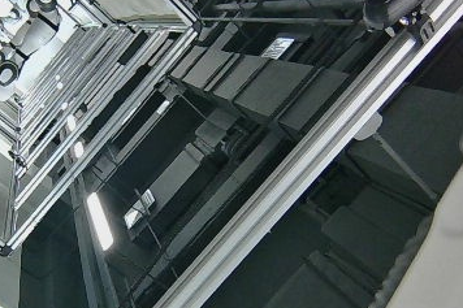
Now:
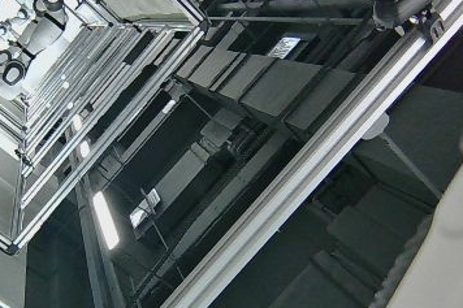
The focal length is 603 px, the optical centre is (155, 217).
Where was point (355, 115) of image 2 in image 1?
[347, 115]
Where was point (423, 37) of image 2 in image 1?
[413, 38]
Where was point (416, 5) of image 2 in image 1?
[407, 7]
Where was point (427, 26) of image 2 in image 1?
[417, 27]
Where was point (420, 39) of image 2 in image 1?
[410, 40]
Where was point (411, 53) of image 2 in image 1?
[402, 54]
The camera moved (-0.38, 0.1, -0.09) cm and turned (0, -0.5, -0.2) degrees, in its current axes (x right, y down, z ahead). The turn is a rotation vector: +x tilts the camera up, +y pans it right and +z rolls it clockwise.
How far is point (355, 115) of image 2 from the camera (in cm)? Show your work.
Match in image 1: (347, 115)
Lens distortion: small
Without the rotation = (347, 115) rotated by (0, 0.5, 0.2) degrees = (353, 115)
Disparity in x = 353 - 355 = -2 px, too small to triangulate
Estimated depth ~ 65.9 cm
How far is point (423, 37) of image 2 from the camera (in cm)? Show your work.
Match in image 1: (413, 38)
Lens distortion: small
Without the rotation = (413, 38) rotated by (0, 0.5, 0.2) degrees = (420, 38)
Disparity in x = 420 - 423 = -3 px, too small to triangulate
Estimated depth ~ 63.8 cm
